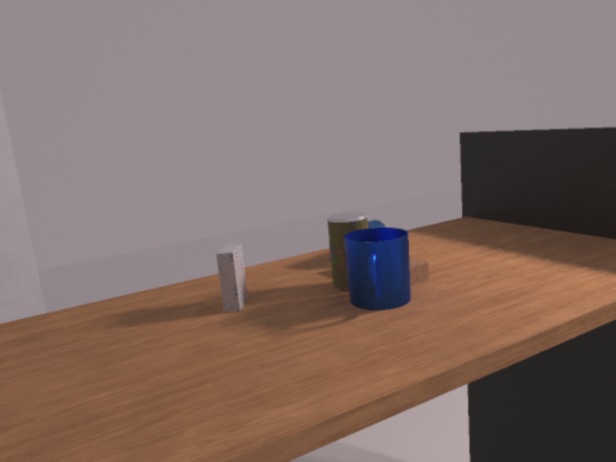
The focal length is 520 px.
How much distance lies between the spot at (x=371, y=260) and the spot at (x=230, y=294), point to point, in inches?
9 inches
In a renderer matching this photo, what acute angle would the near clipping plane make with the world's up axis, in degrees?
12 deg
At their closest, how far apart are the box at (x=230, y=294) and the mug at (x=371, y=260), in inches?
7 inches
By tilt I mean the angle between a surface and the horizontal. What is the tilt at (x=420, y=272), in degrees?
89 deg
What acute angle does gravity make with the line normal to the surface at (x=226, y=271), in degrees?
90 deg
